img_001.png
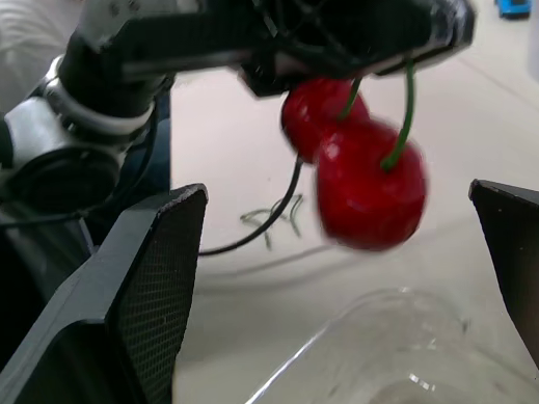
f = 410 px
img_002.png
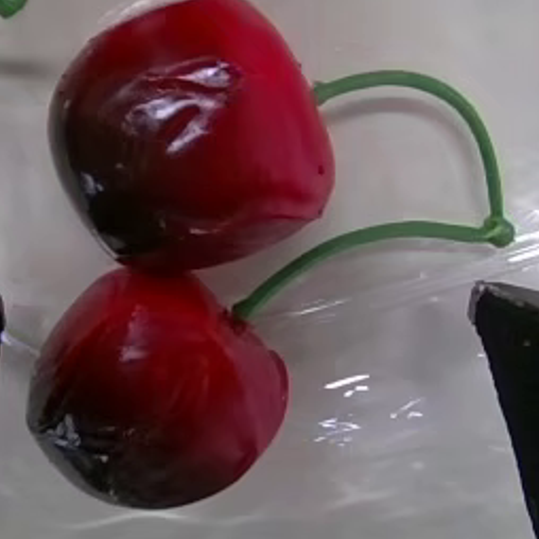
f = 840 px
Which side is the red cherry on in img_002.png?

left

